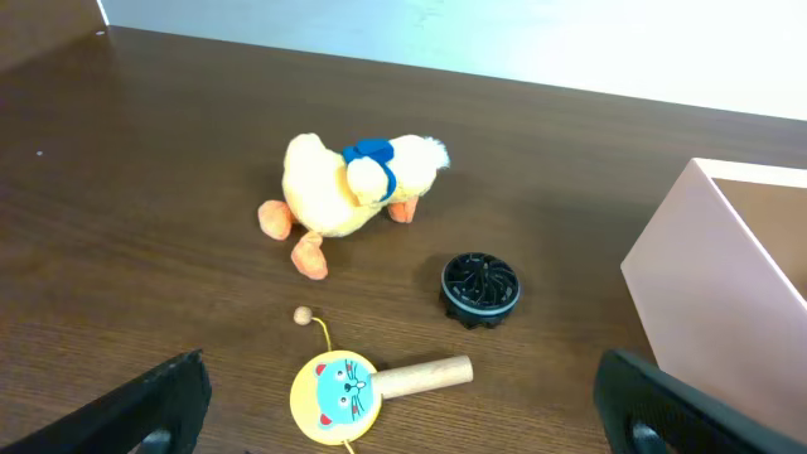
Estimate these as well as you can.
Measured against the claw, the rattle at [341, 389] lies left.
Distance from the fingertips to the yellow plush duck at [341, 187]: one hundred ninety-nine millimetres.
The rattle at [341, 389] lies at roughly two hundred twenty-one millimetres from the camera.
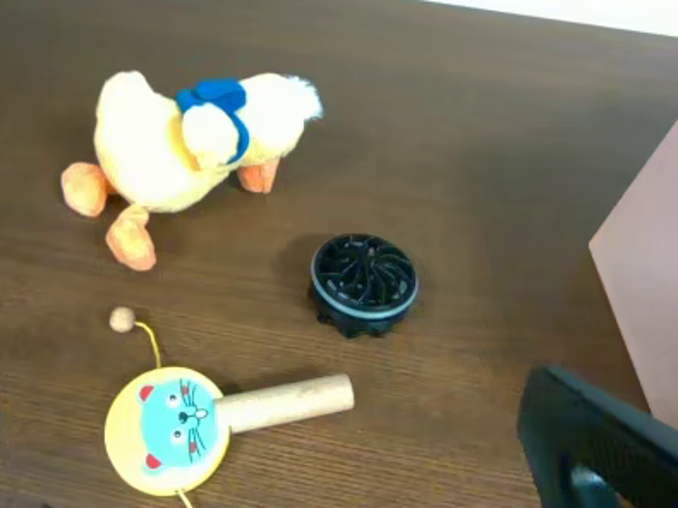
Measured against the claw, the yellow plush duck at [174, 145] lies left.
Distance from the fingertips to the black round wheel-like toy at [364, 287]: one hundred seventy-eight millimetres.
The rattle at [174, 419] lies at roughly two hundred twenty-one millimetres from the camera.
